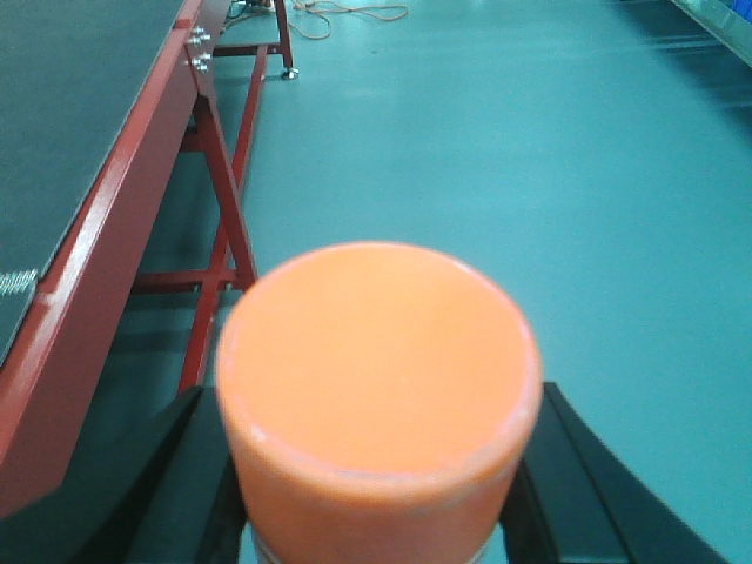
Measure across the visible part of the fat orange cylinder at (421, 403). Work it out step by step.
True size ~ 4.8 cm
Opposite edges: (219, 403), (541, 403)
Apparent size = 541 - 219 = 322 px
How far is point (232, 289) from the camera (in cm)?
156.7
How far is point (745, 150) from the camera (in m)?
1.928
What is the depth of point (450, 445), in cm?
8.3
